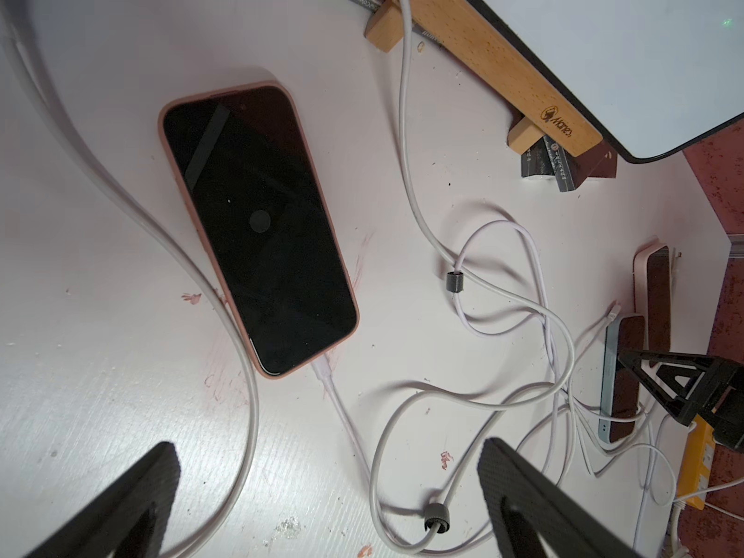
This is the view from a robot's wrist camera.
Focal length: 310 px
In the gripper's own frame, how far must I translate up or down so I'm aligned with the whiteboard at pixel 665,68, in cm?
Up by 11.1 cm
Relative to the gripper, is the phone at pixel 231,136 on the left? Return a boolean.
True
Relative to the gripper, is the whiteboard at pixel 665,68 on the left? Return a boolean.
False
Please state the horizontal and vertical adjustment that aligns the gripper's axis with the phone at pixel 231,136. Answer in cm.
Left by 5.2 cm; up by 7.5 cm
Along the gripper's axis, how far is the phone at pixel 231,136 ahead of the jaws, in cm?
Approx. 12.0 cm
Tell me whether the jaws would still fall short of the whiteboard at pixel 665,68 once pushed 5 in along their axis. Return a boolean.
True
